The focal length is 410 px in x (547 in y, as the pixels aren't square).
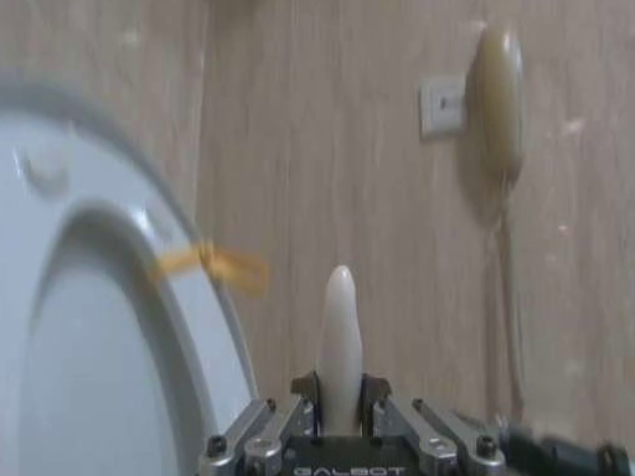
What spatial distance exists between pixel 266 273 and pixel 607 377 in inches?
24.41

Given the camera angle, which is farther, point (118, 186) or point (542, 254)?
point (542, 254)

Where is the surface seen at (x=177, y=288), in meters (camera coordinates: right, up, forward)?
(-0.158, -0.043, 0.448)

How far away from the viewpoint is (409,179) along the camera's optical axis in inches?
30.84

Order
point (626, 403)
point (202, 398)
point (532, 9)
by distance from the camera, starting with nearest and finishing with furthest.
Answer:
point (202, 398)
point (626, 403)
point (532, 9)

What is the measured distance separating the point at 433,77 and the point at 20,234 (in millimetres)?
707

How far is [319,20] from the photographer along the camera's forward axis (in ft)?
3.040

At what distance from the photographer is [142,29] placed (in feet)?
2.728

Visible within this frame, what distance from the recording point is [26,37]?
608 mm

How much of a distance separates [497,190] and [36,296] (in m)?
0.676

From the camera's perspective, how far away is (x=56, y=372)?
0.340 m

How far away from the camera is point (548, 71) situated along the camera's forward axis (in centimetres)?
72.2

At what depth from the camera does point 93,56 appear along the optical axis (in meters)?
0.716

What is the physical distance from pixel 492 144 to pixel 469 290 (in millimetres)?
196

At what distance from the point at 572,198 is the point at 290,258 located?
52.0 centimetres

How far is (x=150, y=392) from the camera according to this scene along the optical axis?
416 mm

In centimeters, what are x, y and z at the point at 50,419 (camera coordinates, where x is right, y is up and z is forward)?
(-21.8, -11.1, 31.9)

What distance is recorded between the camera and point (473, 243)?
2.340 feet

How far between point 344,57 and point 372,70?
7.2 centimetres

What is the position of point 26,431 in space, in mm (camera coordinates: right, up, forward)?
(-221, -110, 298)

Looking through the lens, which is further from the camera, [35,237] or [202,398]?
[202,398]

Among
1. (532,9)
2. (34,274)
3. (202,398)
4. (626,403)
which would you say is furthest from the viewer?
(532,9)

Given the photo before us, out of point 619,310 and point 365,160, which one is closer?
point 619,310
